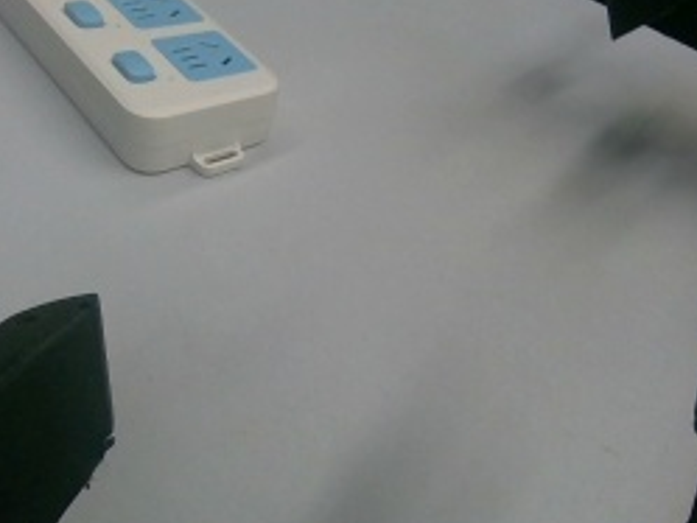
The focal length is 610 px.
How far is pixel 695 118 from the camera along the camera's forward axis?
0.423 m

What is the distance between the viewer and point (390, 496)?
0.176 m

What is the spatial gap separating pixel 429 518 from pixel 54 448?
0.424 ft

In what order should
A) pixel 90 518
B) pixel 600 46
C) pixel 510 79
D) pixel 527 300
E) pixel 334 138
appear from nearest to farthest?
pixel 90 518, pixel 527 300, pixel 334 138, pixel 510 79, pixel 600 46

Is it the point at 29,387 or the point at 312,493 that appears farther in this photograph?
the point at 312,493

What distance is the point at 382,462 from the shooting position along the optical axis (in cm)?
18.3

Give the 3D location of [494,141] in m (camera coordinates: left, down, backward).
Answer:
(-0.079, -0.065, -0.331)

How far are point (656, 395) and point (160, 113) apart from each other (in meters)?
0.217

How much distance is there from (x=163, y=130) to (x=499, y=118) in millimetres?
201

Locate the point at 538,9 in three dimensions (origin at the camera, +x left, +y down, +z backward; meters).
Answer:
(-0.152, -0.201, -0.487)

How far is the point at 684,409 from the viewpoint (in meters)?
0.231

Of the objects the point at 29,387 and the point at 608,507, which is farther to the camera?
the point at 608,507

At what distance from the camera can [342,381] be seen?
0.199m

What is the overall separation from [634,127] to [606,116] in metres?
0.020

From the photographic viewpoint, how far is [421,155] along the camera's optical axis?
304 mm

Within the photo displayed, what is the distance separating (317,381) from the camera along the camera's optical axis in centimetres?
19.7

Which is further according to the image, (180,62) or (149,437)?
(180,62)

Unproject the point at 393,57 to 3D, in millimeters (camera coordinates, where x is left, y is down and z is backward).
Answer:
(-27, -123, -367)

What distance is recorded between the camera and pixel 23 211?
21.3cm

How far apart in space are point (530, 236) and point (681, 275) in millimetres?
79

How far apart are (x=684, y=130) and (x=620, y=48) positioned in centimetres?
10.6

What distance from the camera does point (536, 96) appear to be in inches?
14.97

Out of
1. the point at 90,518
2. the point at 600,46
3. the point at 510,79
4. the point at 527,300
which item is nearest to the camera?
the point at 90,518
